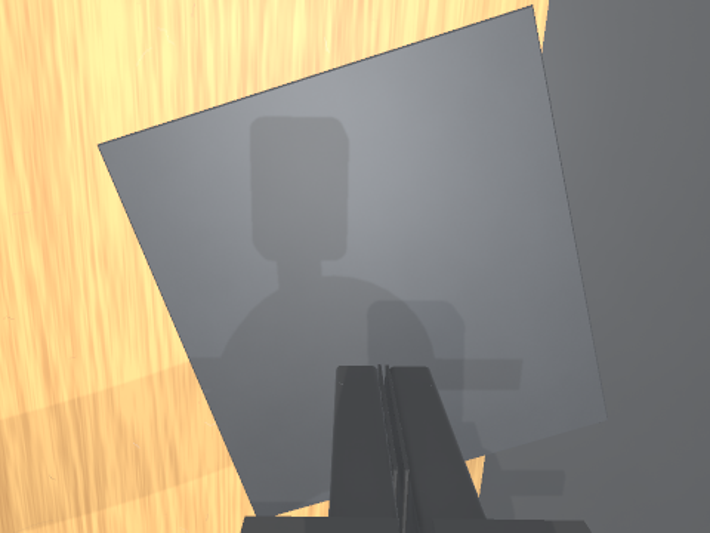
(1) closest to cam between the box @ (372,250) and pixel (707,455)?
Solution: The box @ (372,250)
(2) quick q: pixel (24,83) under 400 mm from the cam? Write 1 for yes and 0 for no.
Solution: 1
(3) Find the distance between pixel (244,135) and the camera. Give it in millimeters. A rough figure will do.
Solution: 160 mm
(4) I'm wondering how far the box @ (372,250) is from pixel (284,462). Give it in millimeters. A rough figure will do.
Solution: 95 mm
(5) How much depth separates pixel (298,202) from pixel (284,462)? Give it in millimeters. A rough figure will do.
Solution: 26 mm
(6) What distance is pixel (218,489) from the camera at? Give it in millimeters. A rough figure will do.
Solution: 277 mm
